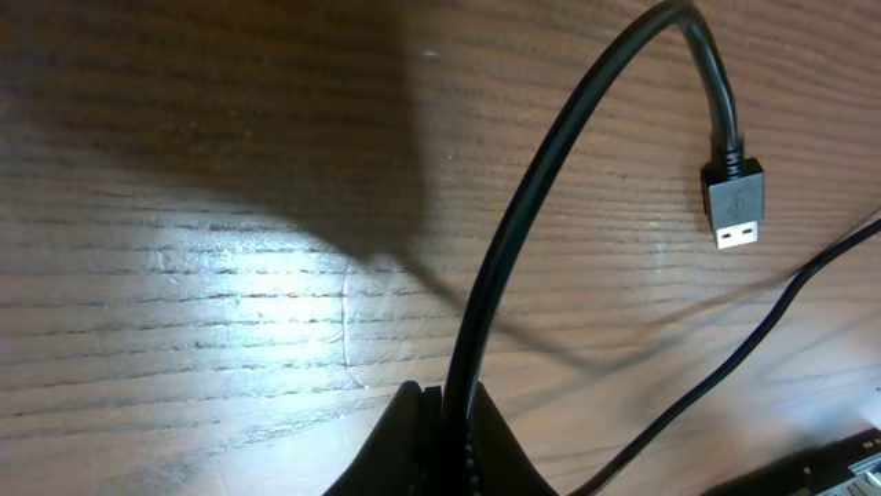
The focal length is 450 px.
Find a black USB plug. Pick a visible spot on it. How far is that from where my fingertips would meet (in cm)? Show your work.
Where the fingertips would meet: pixel (439, 407), depth ≈ 9.5 cm
Black USB plug: pixel (733, 177), depth ≈ 13.1 cm
Ahead = object depth − fingertip depth = 13.1 − 9.5 = 3.6 cm
Right of the fingertips ≈ 8.6 cm
Down from the fingertips ≈ -5.5 cm
Straight-line distance = √(ahead² + right² + down²) = √(3.6² + 8.6² + (-5.5)²) = 10.8 cm
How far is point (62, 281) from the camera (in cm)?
8.2
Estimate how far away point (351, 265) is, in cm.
10.5
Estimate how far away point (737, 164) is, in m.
0.130
